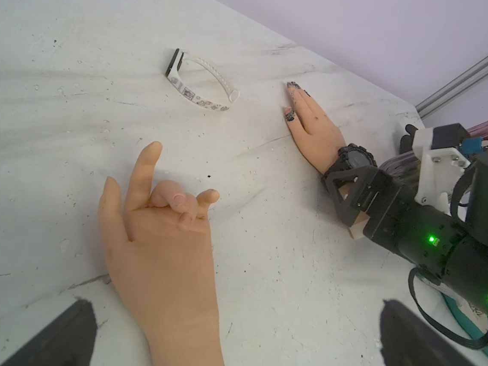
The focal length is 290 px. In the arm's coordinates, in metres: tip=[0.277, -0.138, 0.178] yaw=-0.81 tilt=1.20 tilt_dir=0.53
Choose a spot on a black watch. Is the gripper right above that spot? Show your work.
Black watch: pixel (354, 156)
Going straight down, the gripper lands at: (123, 359)
Gap right in the image ≈ 0.236 m
Gap up in the image ≈ 0.219 m
Image right, in the arm's axes = (cos(yaw), sin(yaw)) = (cos(-0.81), sin(-0.81)) = (0.689, -0.724)
Image up, in the arm's axes = (-sin(yaw), cos(yaw)) = (0.724, 0.689)
Move = gap right × image right + gap up × image up = 0.236 × (0.689, -0.724) + 0.219 × (0.724, 0.689) = (0.321, -0.020) m
Goal = tip + move = (0.277, -0.138) + (0.321, -0.020) = (0.598, -0.158) m
Distance to move = √(0.321² + (-0.020)²) = 0.322 m
Lined up (within 0.02 m)? 0.322 ≥ 0.02, so no
